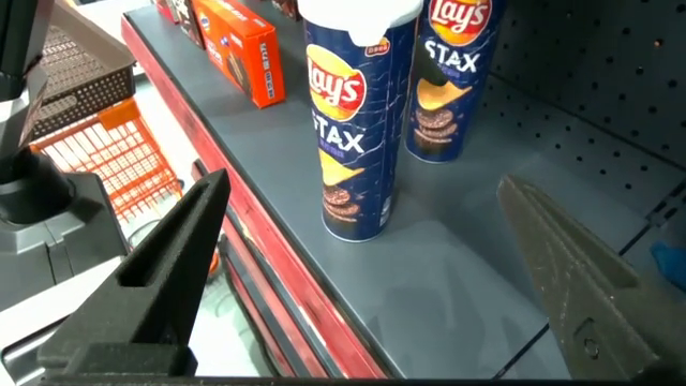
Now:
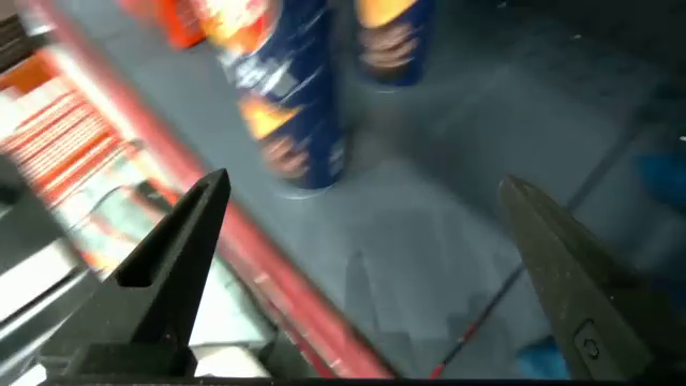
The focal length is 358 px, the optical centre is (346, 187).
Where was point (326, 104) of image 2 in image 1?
[384, 167]
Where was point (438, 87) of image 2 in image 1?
[474, 164]
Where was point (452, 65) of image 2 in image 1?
[487, 148]
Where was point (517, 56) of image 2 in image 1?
[546, 146]
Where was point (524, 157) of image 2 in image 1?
hidden
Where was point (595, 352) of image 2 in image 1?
on the gripper
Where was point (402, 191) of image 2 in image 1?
[436, 250]
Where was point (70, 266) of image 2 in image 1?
hidden
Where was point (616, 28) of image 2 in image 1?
[633, 133]
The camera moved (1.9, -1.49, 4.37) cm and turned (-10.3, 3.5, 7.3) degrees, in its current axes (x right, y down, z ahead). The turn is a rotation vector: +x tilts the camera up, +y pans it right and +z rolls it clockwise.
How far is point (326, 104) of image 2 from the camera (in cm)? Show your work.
Same point in image 1: (384, 167)
Lens distortion: small
Without the rotation = (384, 167) rotated by (10.3, -3.5, -7.3) degrees = (356, 98)
Shift in x = 356 - 326 = 30 px
Pixels from centre = 356 - 346 = 10 px
Depth = (focal length · move right - pixels from centre · move ahead) / shift = (358 · 1.9 - 10 · 4.37) / 30 = (680.2 - 43.7) / 30 = 636.5 / 30 = 21.2 cm
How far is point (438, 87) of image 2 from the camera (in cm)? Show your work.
Same point in image 1: (474, 164)
Lens distortion: small
Without the rotation = (474, 164) rotated by (10.3, -3.5, -7.3) degrees = (445, 84)
Shift in x = 445 - 438 = 7 px, too small to triangulate
Estimated depth ≈ 35.1 cm
